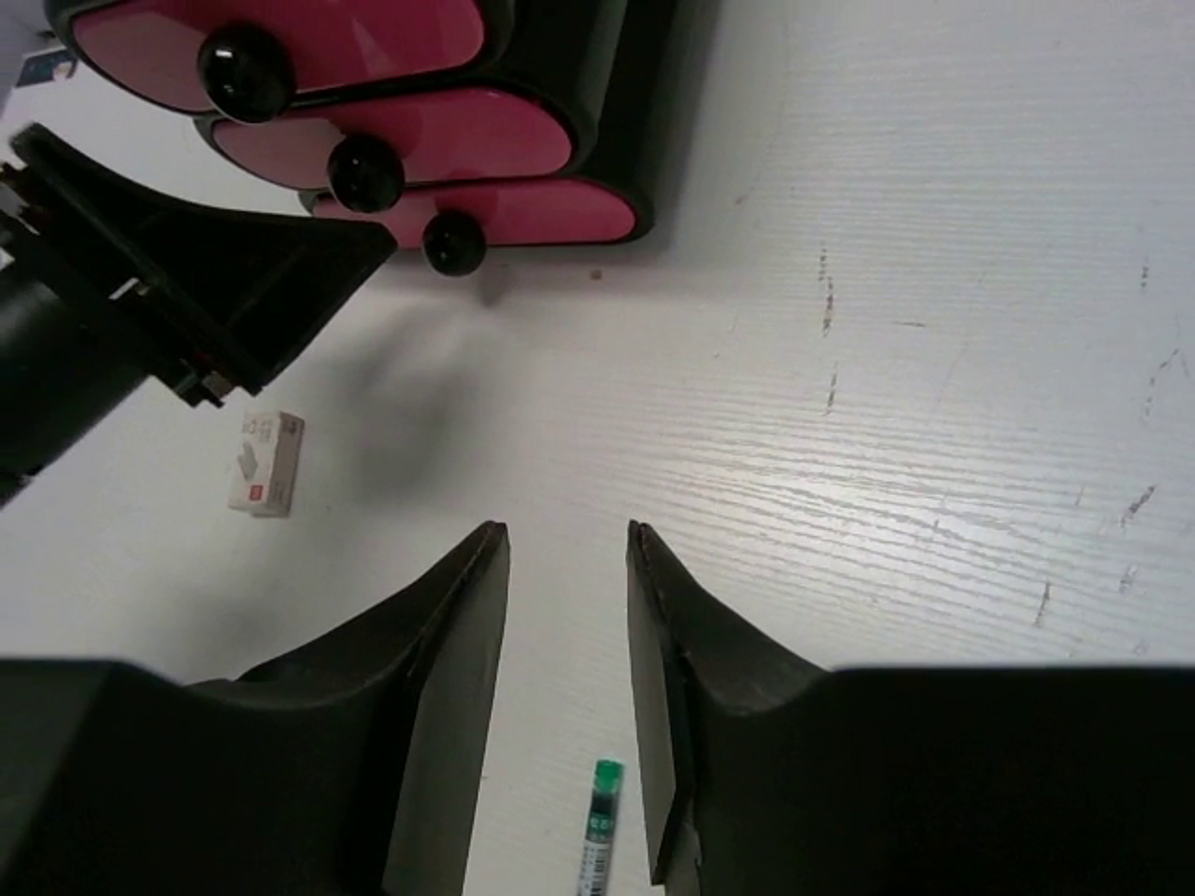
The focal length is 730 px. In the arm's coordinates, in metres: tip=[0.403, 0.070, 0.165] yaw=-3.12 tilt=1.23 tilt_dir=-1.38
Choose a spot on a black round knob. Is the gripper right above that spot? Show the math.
Black round knob: pixel (247, 73)
Going straight down, the gripper lands at: (753, 610)
Error right in the picture ~ -0.119 m
Error up in the picture ~ 0.165 m
Picture right, in the arm's axes = (cos(yaw), sin(yaw)) = (cos(-3.12), sin(-3.12)) = (-1.000, -0.022)
Picture up, in the arm's axes = (-sin(yaw), cos(yaw)) = (0.022, -1.000)
Move = error right * picture right + error up * picture up = -0.119 * (-1.000, -0.022) + 0.165 * (0.022, -1.000) = (0.123, -0.162) m
Target = tip + move = (0.403, 0.070) + (0.123, -0.162) = (0.526, -0.092) m
Distance to move = sqrt(0.123**2 + (-0.162)**2) = 0.203 m
Lined up (within 0.02 m)? 0.203 >= 0.02, so no
